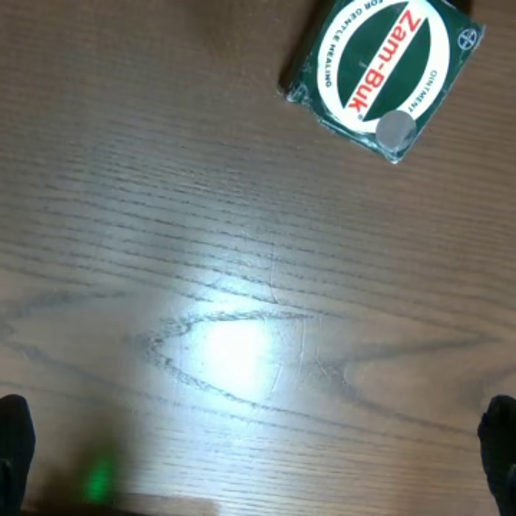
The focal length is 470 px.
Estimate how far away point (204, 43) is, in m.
0.205
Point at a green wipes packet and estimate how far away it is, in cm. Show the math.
Pixel: (390, 48)
Endpoints: (323, 24), (442, 100)
Size in the image = sqrt((442 - 323)**2 + (100 - 24)**2) = 141 px
Actual size ~ 5.6 cm
Depth = focal length * actual size / size in the image = 470 * 5.6 / 141 = 18.7 cm
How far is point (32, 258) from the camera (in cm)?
24.5
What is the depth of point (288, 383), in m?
0.288
